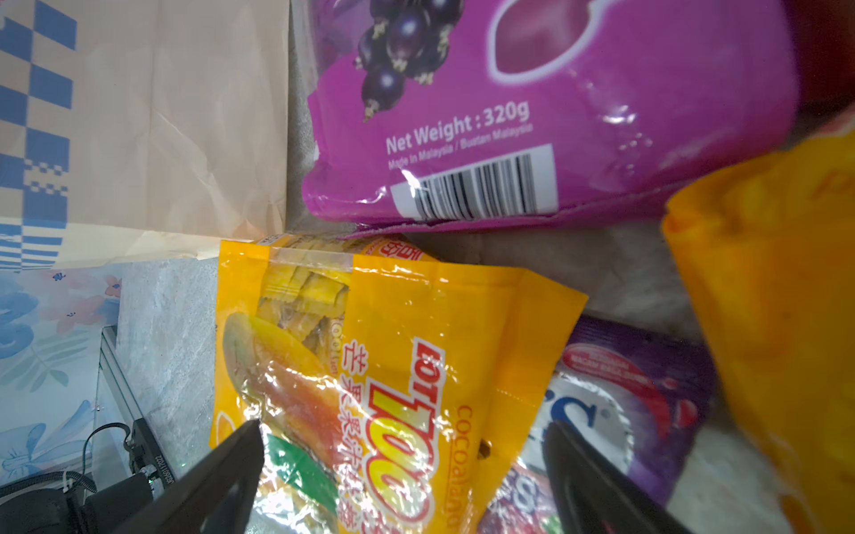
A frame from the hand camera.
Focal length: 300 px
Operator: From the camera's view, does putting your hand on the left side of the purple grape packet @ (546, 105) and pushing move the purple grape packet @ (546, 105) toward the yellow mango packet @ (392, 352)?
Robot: no
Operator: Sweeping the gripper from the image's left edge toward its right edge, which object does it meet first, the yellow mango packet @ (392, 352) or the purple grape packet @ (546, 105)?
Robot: the yellow mango packet
